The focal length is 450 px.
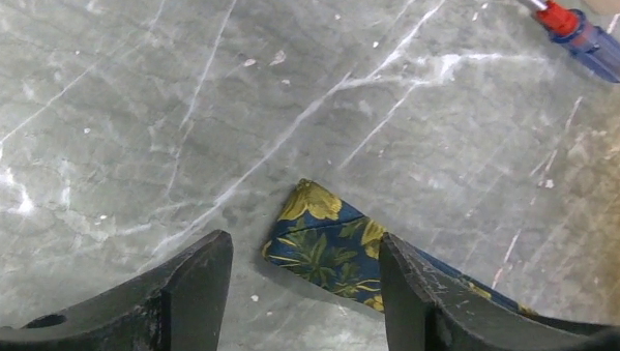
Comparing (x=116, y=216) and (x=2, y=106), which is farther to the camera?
(x=116, y=216)

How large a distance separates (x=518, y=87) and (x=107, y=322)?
0.25 metres

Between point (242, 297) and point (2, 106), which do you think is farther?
point (242, 297)

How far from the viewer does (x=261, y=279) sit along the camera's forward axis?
0.19 m

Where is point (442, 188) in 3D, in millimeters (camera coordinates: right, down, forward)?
(72, 7, 240)

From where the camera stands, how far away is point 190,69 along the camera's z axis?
0.17 m

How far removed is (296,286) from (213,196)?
0.193 ft

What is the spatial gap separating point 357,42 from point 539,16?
12.1 cm

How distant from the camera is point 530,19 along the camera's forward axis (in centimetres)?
25.5

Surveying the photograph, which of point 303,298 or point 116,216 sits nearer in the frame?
point 116,216

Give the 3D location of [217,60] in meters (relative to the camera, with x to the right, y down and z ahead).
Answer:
(-0.035, -0.044, 0.172)

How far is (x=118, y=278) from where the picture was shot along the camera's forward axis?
0.542 feet

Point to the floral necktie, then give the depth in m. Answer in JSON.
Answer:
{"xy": [324, 241], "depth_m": 0.186}

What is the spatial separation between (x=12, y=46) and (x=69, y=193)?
4.9 centimetres

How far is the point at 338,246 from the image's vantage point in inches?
7.32

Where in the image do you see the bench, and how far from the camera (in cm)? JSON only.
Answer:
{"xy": [91, 91], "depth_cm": 15.3}

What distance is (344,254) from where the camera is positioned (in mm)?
187

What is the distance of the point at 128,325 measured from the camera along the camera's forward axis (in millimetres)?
73

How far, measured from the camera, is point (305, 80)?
19.1 centimetres
